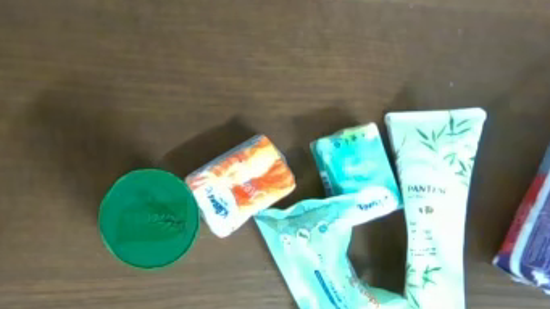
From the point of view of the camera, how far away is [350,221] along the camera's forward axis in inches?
16.50

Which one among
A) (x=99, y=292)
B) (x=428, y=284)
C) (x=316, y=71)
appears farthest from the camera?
(x=316, y=71)

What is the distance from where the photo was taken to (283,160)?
0.42m

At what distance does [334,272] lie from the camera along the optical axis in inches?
15.95

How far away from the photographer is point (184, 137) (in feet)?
1.39

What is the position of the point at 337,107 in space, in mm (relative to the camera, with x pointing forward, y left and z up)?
(462, -52, 41)

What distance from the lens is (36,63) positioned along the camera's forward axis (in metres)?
0.40

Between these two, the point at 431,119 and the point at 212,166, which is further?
the point at 431,119

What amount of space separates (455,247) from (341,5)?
0.22 m

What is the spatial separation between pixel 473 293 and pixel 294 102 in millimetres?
233

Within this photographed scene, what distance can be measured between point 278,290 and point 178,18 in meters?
0.24

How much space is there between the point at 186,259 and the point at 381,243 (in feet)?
0.55

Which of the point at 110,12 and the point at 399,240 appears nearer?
the point at 110,12

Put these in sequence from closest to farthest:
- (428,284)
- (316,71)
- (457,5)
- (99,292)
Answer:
(99,292), (428,284), (316,71), (457,5)

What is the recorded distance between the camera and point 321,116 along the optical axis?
45.8 cm

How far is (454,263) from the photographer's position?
1.430 ft

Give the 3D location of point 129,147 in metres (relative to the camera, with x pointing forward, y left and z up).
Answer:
(0.412, 0.118, 0.006)

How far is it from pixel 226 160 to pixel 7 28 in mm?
203

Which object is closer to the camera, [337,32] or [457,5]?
[337,32]

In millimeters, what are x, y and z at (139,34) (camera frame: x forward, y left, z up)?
(420, 111, 98)

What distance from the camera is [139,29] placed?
420 millimetres

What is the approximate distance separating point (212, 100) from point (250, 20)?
0.252 feet

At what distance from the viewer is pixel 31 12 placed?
15.64 inches
